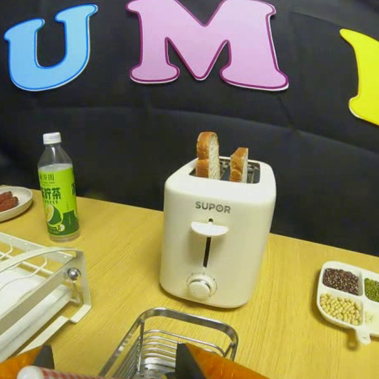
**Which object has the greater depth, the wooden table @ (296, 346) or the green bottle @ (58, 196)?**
the green bottle

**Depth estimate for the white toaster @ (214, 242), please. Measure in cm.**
roughly 27.5 centimetres

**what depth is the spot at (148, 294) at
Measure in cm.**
roughly 32.3 centimetres

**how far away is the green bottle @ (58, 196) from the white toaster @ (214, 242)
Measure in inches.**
roughly 10.6 inches

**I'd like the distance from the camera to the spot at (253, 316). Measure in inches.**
roughly 11.8 inches

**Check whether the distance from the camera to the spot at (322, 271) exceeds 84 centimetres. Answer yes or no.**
no

